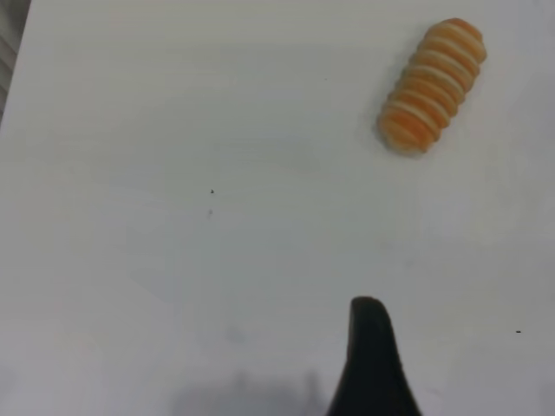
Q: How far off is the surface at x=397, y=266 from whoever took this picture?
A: roughly 47.8 cm
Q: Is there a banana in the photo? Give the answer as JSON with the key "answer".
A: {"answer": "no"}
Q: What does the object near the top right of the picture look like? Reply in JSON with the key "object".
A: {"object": "bread roll"}
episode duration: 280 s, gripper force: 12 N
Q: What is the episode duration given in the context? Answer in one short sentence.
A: The episode duration is 280 s.
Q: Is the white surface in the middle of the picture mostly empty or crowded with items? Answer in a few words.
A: Mostly empty
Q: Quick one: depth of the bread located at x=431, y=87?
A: roughly 48.8 cm
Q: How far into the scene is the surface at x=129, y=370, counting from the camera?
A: roughly 45.3 cm
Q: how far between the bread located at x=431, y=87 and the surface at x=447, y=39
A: roughly 5.6 cm
